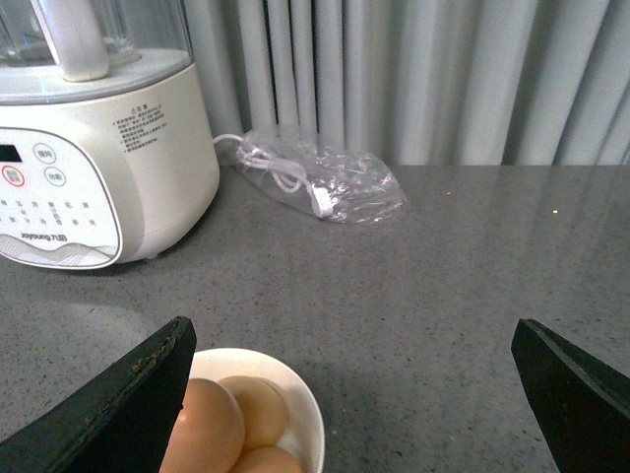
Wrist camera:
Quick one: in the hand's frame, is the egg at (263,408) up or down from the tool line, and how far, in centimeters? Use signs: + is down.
11.5
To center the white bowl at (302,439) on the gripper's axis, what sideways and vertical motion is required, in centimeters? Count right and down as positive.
(-1.5, 12.8)
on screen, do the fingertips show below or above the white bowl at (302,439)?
above
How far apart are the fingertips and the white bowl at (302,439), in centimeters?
13.9
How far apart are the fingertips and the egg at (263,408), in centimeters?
13.6
